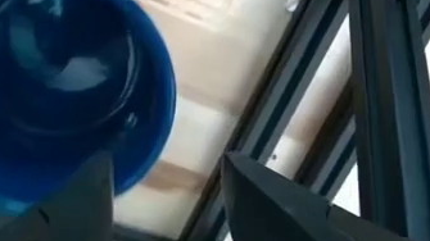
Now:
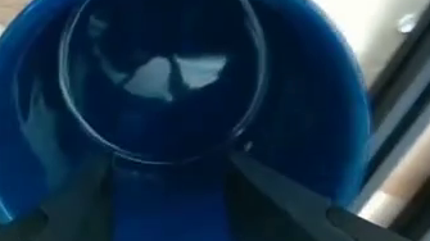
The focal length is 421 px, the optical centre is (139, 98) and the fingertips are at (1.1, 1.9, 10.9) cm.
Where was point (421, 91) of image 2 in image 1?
[300, 59]
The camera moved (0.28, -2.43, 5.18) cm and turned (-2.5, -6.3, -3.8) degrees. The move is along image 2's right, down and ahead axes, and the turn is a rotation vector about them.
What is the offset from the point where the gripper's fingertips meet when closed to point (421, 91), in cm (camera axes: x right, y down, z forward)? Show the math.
Match in image 1: (300, 59)
Lens distortion: small
Without the rotation = (300, 59) rotated by (2.5, 6.3, 3.8) degrees = (360, 51)
Disparity in x = 360 − 421 = -61 px
Pixels from centre = 360 − 139 = 221 px
Depth = (focal length × move right − pixels from centre × move ahead) ÷ disparity = (421 × 0.28 − 221 × 5.18) ÷ (-61) = (117.88 − 1144.78) ÷ (-61) = -1026.9 ÷ (-61) = 16.8 cm
Right of the camera = (x − centre x) × depth ÷ focal length = (421 − 139) × 16.8 ÷ 421 = 11.3 cm
Down from the camera = (y − centre y) × depth ÷ focal length = (91 − 98) × 16.8 ÷ 421 = -0.3 cm
From the fingertips = (right, down, depth) − fingertips = (11.3, -0.3, 16.8) − (1.1, 1.9, 10.9) = (10.2, -2.2, 5.9) cm
Between the fingers? no
